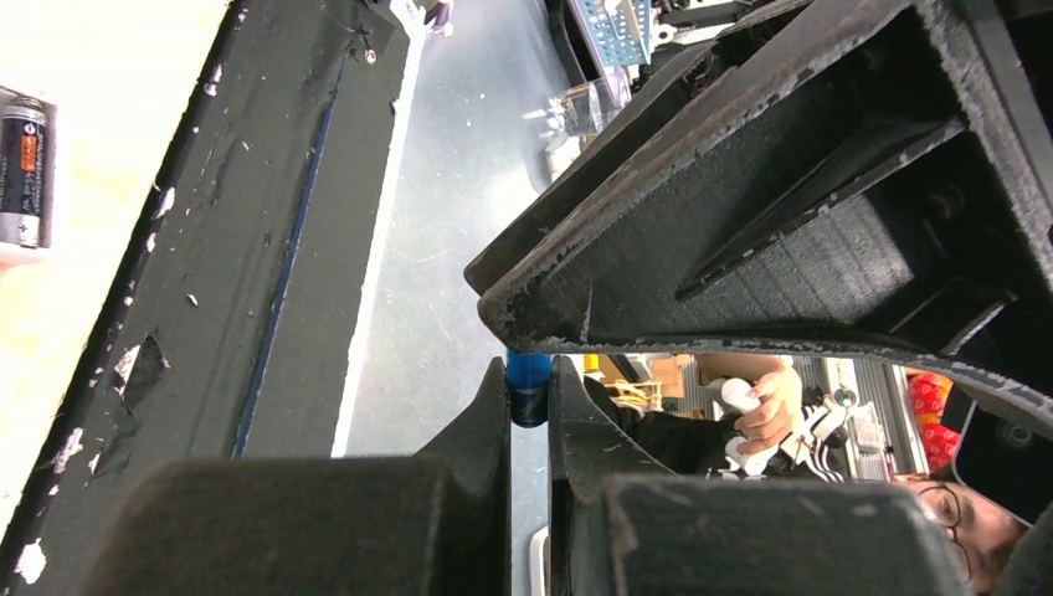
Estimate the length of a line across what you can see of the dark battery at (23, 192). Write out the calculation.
Real size ≈ 4.4 cm
Opposite edges: (23, 97), (23, 245)
Size in pixels = 245 - 97 = 148 px
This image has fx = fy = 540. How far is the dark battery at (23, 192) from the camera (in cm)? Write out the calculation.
Depth = focal length * real size / size in pixels = 540 * 4.4 / 148 = 16.1 cm
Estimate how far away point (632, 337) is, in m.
0.099
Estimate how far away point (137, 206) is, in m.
0.197
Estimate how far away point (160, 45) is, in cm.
21.2
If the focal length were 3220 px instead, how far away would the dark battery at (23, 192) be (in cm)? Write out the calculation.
Depth = focal length * real size / size in pixels = 3220 * 4.4 / 148 = 95.7 cm
